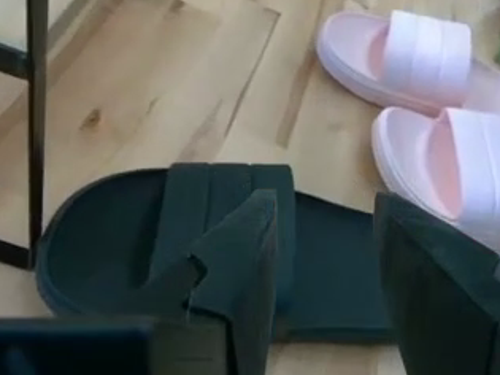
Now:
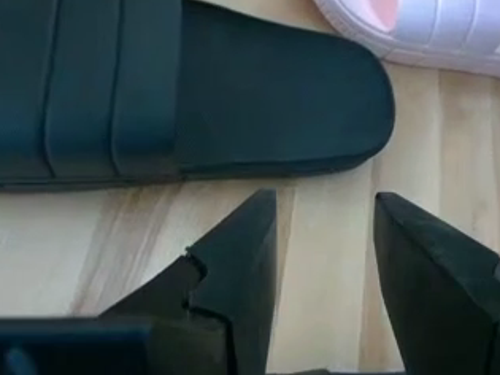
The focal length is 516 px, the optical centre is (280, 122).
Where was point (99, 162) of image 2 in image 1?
hidden
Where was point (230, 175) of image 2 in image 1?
[324, 340]
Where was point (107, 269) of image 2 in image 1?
out of view
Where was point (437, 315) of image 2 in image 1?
on the gripper
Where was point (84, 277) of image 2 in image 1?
out of view
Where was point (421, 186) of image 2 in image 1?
hidden
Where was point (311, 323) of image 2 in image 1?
out of view
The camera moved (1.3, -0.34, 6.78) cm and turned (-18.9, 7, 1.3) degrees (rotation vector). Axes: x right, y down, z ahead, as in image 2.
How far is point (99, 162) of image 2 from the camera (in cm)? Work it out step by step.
Same point in image 1: hidden, so can't triangulate
Depth ≈ 18.6 cm
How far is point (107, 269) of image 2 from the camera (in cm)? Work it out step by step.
Same point in image 1: out of view, so can't triangulate
Depth ≈ 21.3 cm
